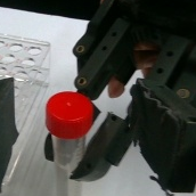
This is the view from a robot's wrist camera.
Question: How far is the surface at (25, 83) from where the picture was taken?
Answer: Close to 24.9 cm.

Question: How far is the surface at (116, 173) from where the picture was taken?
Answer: Close to 27.1 cm.

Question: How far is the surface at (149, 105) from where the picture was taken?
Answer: Close to 9.0 cm.

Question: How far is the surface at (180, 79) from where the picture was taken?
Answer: Close to 12.9 cm.

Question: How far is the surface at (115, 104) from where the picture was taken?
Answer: Close to 34.0 cm.

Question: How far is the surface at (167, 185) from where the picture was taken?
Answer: Close to 8.1 cm.

